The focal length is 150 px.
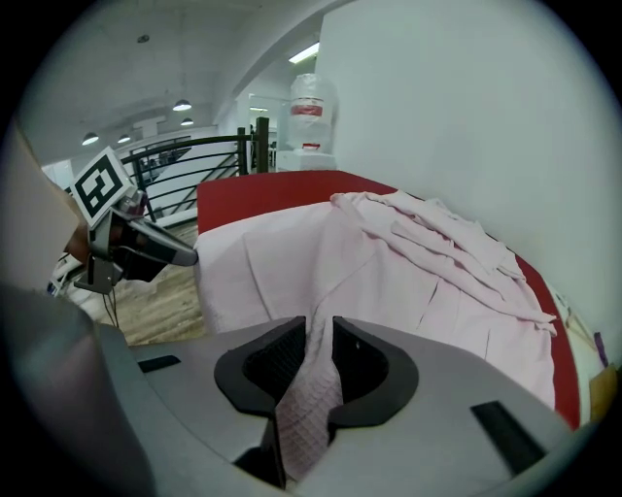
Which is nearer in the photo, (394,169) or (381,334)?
(381,334)

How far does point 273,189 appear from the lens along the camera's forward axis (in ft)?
1.325

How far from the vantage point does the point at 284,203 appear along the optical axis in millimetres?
326

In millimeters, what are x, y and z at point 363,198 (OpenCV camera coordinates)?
(129, -133, 384)

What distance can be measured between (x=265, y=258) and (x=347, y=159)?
0.886m

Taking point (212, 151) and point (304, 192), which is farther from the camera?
point (212, 151)

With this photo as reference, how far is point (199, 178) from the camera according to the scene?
202.9 centimetres

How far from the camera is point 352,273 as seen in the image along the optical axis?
0.163 meters

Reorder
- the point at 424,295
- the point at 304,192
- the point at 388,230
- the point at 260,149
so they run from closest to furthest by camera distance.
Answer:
the point at 424,295 < the point at 388,230 < the point at 304,192 < the point at 260,149

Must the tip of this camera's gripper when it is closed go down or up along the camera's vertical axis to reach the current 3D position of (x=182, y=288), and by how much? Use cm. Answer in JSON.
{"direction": "down", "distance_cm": 27.3}

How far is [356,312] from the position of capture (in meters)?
0.124

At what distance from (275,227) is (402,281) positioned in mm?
187

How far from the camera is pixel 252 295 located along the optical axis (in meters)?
0.128

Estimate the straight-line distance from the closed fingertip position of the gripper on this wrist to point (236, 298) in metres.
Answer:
0.069

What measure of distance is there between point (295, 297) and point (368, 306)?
0.230 ft

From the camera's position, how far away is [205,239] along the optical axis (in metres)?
0.182

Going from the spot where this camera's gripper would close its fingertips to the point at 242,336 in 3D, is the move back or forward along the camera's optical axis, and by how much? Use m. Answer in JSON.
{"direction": "back", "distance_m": 0.037}

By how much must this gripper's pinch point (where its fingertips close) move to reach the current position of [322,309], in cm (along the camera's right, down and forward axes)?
(1.1, 0.2, 1.7)

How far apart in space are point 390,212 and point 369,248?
19.5 cm

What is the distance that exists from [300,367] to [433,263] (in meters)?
0.221

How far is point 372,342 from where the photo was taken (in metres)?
0.066

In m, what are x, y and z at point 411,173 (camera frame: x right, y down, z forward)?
(0.439, -0.342, 0.572)

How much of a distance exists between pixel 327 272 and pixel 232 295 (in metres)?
0.098

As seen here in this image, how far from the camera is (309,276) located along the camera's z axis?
0.152 m

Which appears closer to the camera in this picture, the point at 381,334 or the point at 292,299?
the point at 381,334

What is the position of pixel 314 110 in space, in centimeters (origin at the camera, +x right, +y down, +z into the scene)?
(-1.4, -73.5, 62.0)

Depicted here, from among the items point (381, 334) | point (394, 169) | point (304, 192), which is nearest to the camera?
point (381, 334)
